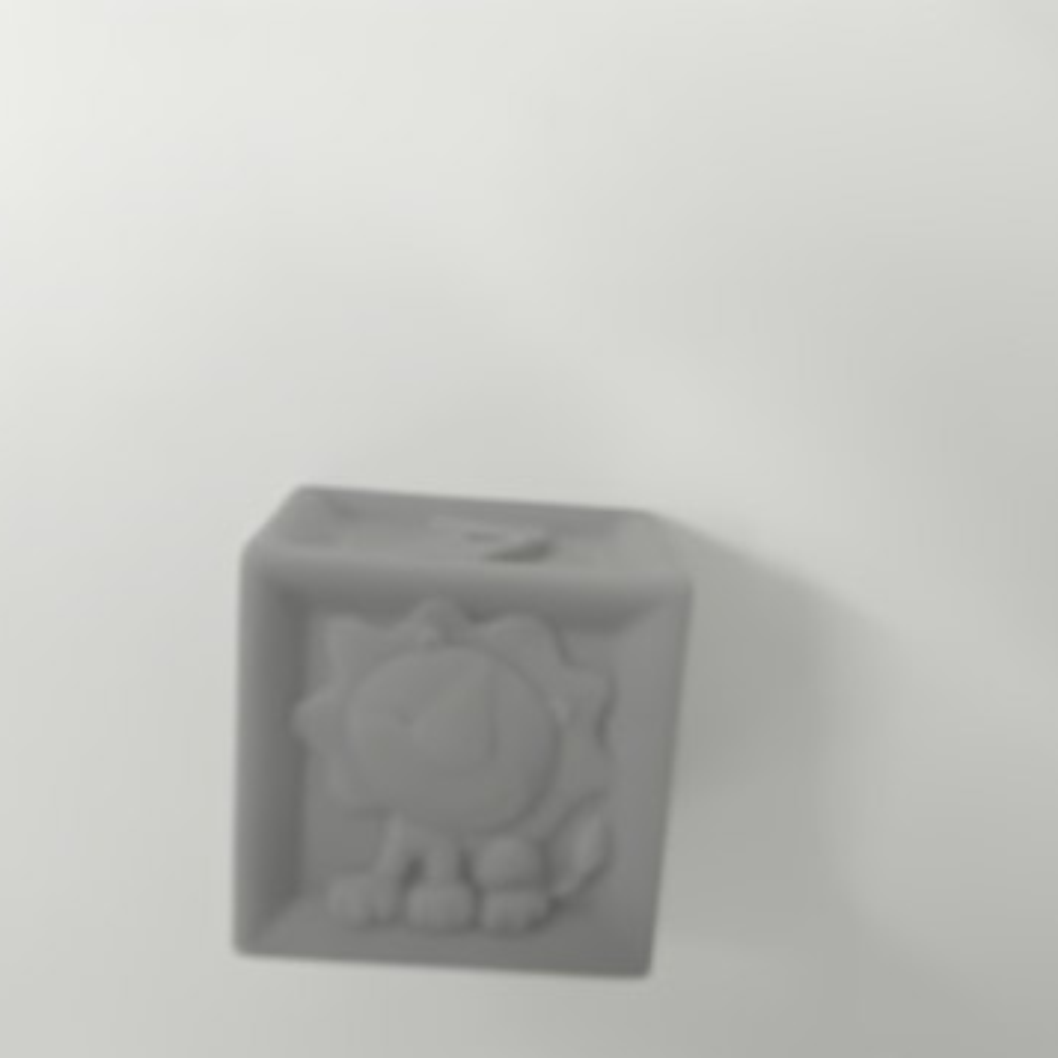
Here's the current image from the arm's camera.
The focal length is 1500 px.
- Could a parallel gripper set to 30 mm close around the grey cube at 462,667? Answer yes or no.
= no
